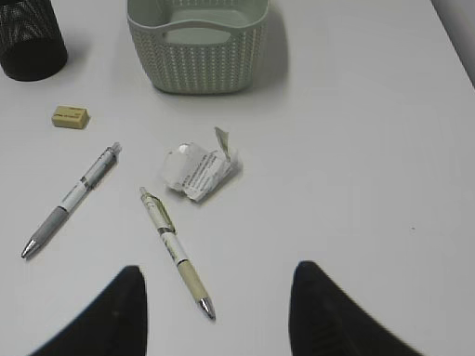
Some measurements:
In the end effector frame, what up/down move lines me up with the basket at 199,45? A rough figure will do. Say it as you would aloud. Up three centimetres.
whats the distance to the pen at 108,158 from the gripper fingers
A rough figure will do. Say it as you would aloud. Thirty-five centimetres.
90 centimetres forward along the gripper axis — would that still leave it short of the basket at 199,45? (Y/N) N.
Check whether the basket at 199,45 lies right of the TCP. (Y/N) N.
